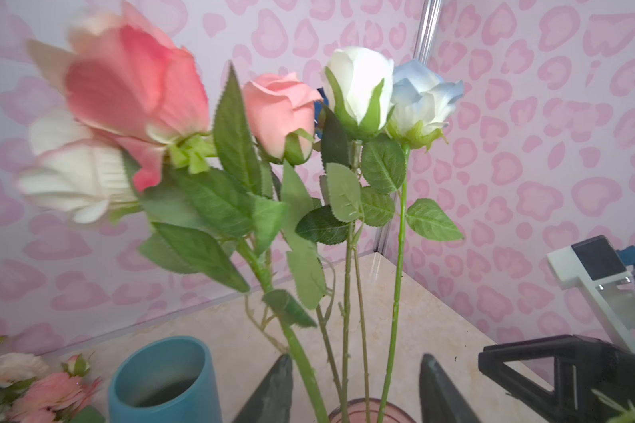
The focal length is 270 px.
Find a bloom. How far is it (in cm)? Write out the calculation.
Location: (128, 83)
Endpoints: (83, 121), (173, 43)
Size in pixels = sqrt((173 - 83)^2 + (121 - 43)^2) = 119 px
Physical size: about 5.2 cm
Depth = focal length * physical size / size in pixels = 270 * 5.2 / 119 = 11.8 cm
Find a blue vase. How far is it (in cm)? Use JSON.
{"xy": [165, 420], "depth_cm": 20.5}
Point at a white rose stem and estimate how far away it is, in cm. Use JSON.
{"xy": [405, 146], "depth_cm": 23.9}
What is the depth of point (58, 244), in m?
0.416
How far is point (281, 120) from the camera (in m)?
0.186
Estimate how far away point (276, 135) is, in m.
0.187
